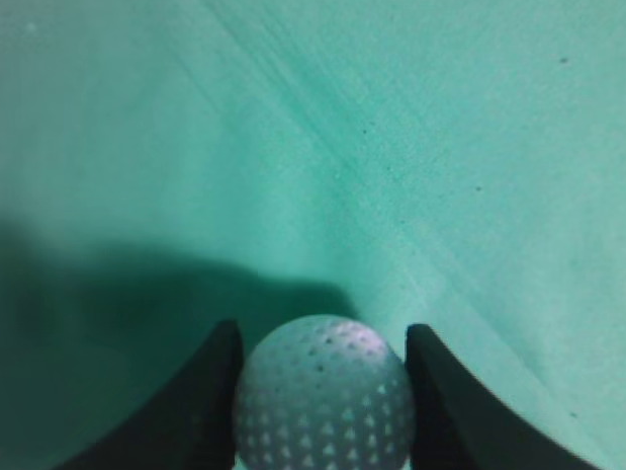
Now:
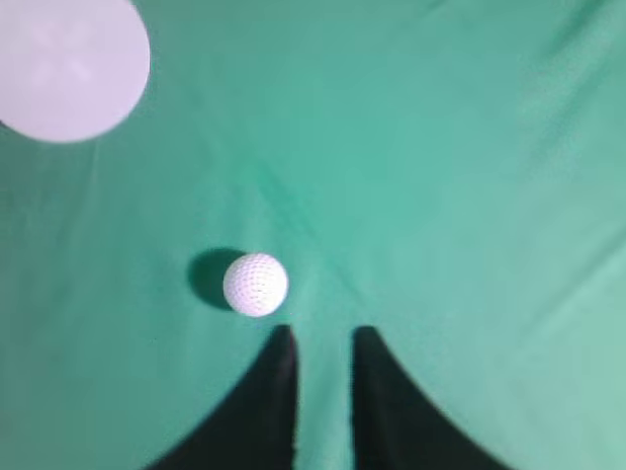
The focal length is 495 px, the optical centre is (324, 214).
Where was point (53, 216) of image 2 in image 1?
out of view
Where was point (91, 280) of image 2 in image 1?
out of view
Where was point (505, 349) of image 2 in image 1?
out of view
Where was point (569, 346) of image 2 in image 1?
out of view
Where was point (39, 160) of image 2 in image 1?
out of view
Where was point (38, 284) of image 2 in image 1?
out of view
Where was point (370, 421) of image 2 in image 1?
on the gripper
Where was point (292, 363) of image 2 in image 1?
on the gripper
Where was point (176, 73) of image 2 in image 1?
out of view
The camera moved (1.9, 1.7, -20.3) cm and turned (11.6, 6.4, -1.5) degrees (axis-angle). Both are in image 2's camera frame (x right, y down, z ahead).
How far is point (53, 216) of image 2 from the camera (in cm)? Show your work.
Match in image 1: out of view, so can't triangulate
Depth by eye: about 34.9 cm
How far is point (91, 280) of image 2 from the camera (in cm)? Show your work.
Match in image 1: out of view, so can't triangulate
Depth by eye: about 34.3 cm
